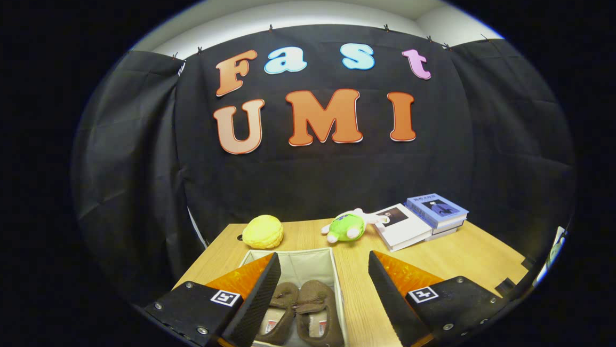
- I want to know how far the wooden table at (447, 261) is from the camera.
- Approx. 33.8 centimetres
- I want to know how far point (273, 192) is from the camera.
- Approx. 91.2 centimetres
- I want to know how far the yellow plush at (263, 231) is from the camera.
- Approx. 58.6 centimetres
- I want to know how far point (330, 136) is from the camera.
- Approx. 83.4 centimetres
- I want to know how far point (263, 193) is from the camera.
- Approx. 91.8 centimetres
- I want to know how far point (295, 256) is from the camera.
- Approx. 33.5 centimetres
